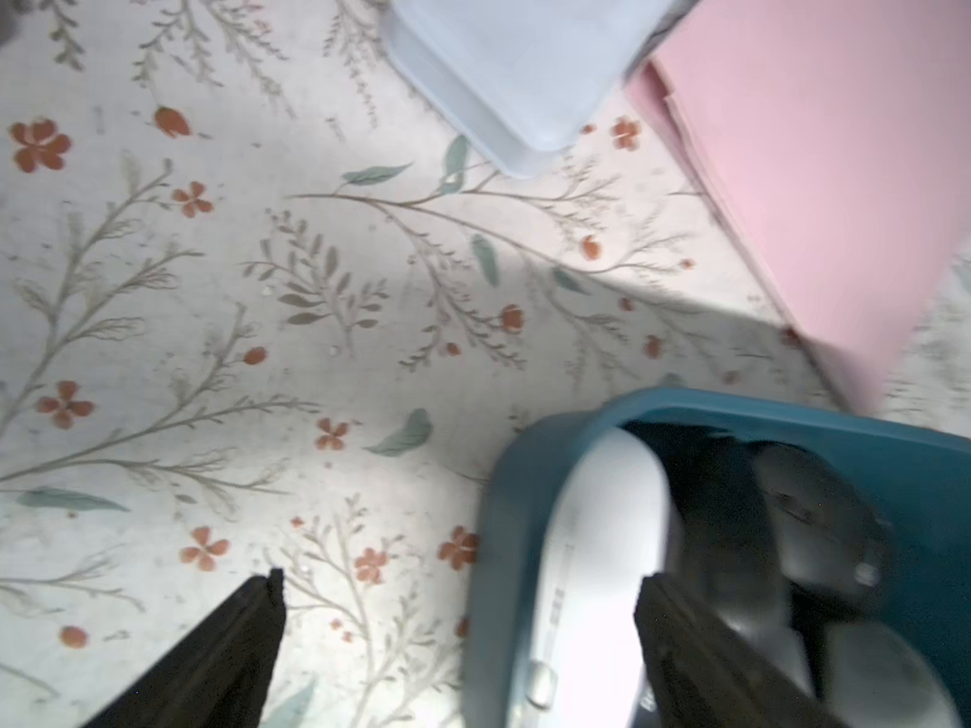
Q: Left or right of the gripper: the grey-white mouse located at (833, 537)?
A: From what I can see, right.
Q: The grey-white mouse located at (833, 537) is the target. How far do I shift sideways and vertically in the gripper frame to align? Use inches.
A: Move the gripper 6.0 inches right and 1.7 inches down.
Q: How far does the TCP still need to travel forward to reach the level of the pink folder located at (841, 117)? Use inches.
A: It's 8.2 inches.
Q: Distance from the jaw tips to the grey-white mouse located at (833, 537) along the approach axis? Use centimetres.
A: 5.3 centimetres from the fingertips.
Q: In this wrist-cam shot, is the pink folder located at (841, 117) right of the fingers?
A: Yes
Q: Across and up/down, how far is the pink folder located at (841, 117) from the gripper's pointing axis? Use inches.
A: To line the gripper up with the pink folder located at (841, 117) in its own frame, it should move 8.8 inches right and 4.0 inches up.
